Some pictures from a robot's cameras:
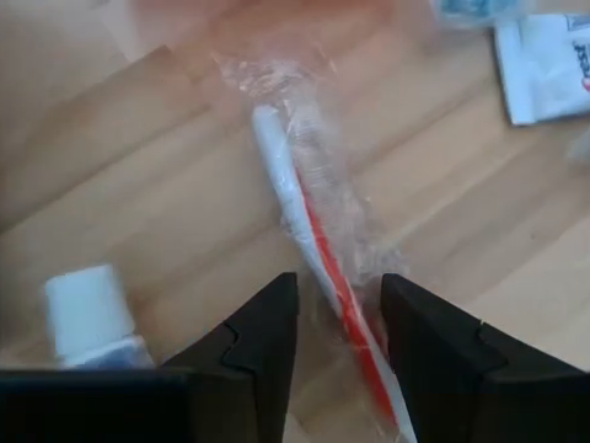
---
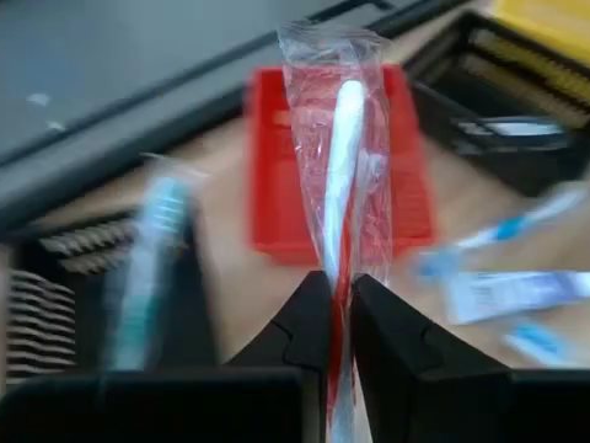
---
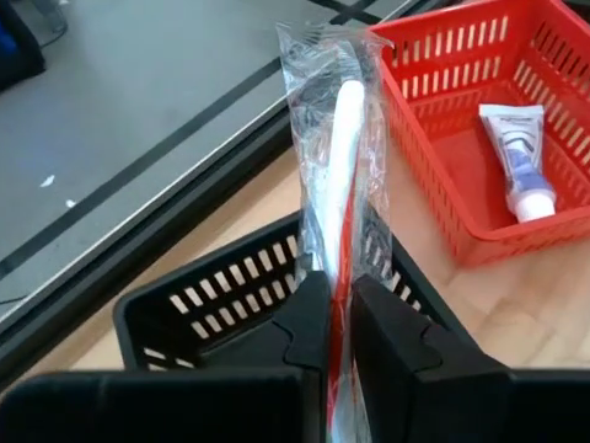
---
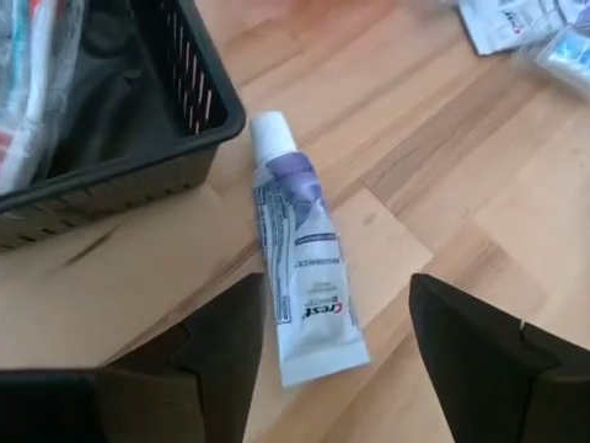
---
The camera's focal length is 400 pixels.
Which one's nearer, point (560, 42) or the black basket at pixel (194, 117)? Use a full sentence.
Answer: Looking at point (560, 42) and the black basket at pixel (194, 117), what sits nearer the lens is the black basket at pixel (194, 117).
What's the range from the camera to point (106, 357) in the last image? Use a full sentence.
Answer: The camera depth at point (106, 357) in the last image is 5.3 inches.
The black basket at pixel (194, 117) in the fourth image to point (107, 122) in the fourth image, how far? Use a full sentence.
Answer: A straight line from the black basket at pixel (194, 117) in the fourth image to point (107, 122) in the fourth image would be 1.7 inches long.
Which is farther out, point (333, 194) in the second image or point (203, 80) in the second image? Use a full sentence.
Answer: From the camera's viewpoint, the farther of point (333, 194) in the second image and point (203, 80) in the second image is point (203, 80) in the second image.
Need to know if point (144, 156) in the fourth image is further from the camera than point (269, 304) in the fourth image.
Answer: No.
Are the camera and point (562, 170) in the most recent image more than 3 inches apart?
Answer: Yes.
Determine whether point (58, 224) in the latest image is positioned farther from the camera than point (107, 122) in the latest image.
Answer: No.
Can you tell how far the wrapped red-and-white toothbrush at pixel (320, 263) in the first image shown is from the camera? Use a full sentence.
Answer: The distance between the lens and the wrapped red-and-white toothbrush at pixel (320, 263) in the first image shown is 4.2 inches.
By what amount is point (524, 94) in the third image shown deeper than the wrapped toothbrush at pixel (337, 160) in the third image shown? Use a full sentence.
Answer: The range offset of point (524, 94) in the third image shown beyond the wrapped toothbrush at pixel (337, 160) in the third image shown is 5.1 inches.
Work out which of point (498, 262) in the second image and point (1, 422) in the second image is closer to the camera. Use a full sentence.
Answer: Comparing how far point (498, 262) in the second image and point (1, 422) in the second image are from the camera, the nearer is point (1, 422) in the second image.
